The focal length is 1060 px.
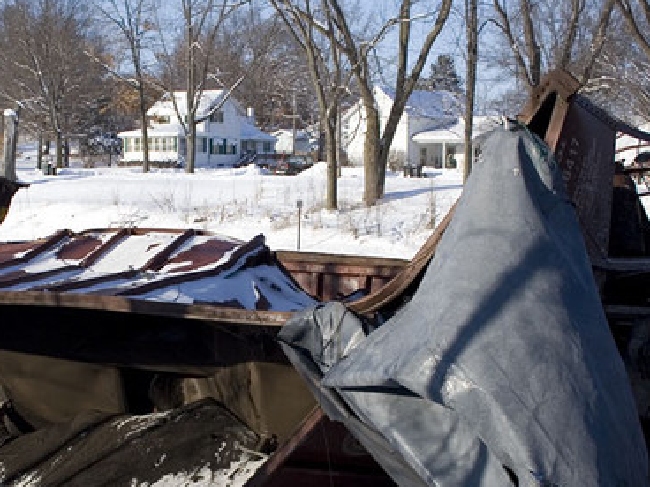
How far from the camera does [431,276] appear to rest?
4608 millimetres

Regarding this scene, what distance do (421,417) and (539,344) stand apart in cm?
56

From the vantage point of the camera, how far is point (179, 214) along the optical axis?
27330 mm

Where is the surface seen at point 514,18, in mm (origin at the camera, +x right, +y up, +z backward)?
(5076, 6063, -29739)

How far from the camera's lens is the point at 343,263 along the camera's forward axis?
378 inches

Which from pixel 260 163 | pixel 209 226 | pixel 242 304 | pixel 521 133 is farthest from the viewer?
pixel 260 163

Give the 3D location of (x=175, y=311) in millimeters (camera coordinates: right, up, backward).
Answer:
(-852, -387, -5966)

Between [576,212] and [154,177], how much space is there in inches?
1547

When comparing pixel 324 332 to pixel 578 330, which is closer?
pixel 578 330

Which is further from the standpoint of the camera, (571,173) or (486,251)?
(571,173)

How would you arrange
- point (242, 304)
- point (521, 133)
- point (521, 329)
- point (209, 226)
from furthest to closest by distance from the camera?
point (209, 226) > point (242, 304) > point (521, 133) > point (521, 329)

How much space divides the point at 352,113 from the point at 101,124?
53.6ft

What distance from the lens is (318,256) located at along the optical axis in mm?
9778

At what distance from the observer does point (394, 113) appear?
2732cm

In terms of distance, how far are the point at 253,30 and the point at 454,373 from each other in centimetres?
5748

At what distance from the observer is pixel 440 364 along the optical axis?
416 centimetres

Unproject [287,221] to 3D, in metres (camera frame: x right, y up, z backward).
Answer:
(-0.91, 0.51, -25.02)

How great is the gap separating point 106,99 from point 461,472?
65151mm

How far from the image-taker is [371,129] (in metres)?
27.1

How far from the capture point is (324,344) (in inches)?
198

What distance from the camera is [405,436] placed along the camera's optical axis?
4316 millimetres

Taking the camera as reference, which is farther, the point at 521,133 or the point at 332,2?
the point at 332,2

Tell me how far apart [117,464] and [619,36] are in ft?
127
